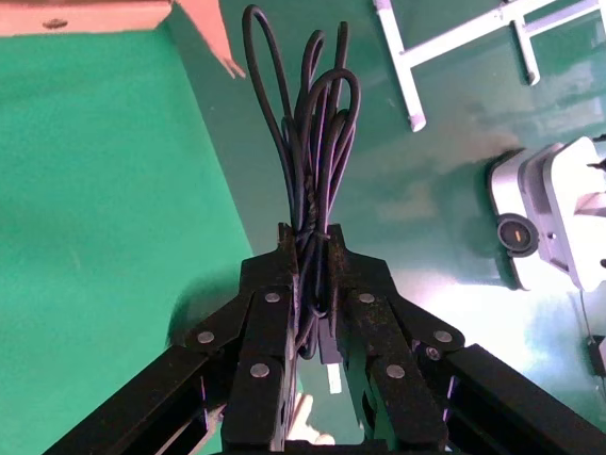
The estimated depth of pixel (147, 323) from the camera is 383 mm.
The nearer to the camera, of pixel (169, 98) and pixel (52, 402), is pixel (52, 402).
Looking through the camera, pixel (587, 99) is about 883 mm away.
The distance of pixel (486, 192) from pixel (18, 211) is about 587 mm.
Judging by eye, pixel (12, 358) is 324 mm from the camera.
The segment joining pixel (147, 323) and pixel (587, 99) has a length of 884 mm.
